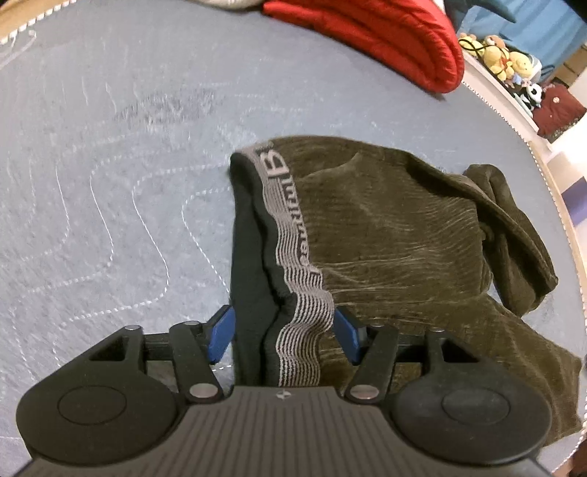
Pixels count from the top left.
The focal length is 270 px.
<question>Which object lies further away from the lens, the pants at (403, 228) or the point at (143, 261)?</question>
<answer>The pants at (403, 228) is further.</answer>
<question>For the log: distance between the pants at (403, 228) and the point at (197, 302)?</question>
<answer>About 24 centimeters.</answer>
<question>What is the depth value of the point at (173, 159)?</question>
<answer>It's roughly 26 centimeters from the lens.</answer>
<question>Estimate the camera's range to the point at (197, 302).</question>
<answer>The point at (197, 302) sits about 21 centimeters away.</answer>
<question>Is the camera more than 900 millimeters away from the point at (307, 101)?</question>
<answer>nope</answer>
